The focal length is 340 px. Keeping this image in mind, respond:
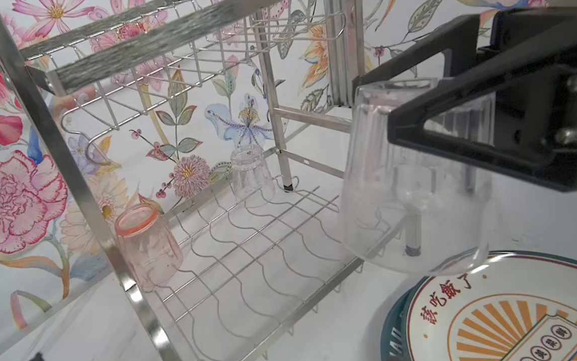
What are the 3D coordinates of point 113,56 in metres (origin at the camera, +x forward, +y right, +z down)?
(0.155, -0.087, -0.058)

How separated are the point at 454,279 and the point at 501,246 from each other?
0.366ft

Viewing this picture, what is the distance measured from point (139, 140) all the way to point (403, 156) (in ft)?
1.619

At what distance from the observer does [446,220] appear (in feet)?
0.665

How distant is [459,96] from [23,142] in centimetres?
52.1

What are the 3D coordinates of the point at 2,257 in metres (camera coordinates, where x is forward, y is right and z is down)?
(0.424, -0.423, 0.106)

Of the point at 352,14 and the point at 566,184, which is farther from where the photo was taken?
the point at 352,14

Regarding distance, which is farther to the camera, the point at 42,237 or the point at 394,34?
the point at 394,34

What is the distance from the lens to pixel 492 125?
0.202m

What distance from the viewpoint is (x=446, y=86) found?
175 mm

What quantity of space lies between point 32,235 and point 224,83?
43.9 centimetres

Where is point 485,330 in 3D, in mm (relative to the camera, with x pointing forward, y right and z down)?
(356, 174, 129)

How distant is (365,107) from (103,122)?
0.462 metres

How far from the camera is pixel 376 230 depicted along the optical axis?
0.211 m

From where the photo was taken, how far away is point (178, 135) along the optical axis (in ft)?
2.054

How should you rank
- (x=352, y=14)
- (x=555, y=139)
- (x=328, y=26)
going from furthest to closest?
(x=328, y=26) > (x=352, y=14) > (x=555, y=139)

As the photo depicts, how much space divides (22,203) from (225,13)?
0.451 metres

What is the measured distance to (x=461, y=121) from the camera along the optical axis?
0.193 metres

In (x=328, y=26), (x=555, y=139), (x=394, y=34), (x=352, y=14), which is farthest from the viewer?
(x=328, y=26)

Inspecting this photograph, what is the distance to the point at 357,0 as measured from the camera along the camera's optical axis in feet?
1.196

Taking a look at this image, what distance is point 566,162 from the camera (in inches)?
7.00

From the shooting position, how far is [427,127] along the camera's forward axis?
0.654 ft
